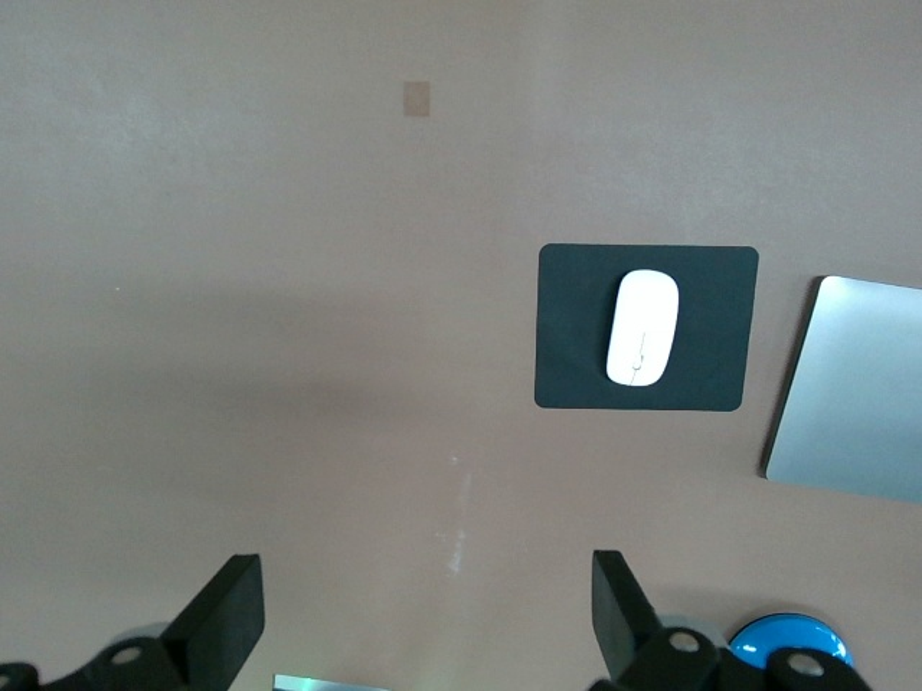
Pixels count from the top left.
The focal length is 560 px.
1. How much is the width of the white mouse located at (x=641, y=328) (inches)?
2.4in
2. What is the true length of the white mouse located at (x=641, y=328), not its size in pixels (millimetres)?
113mm
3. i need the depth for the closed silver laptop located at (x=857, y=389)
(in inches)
21.6in
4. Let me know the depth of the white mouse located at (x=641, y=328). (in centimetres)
53.5cm
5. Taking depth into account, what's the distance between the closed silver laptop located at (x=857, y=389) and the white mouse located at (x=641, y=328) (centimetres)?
22.8cm
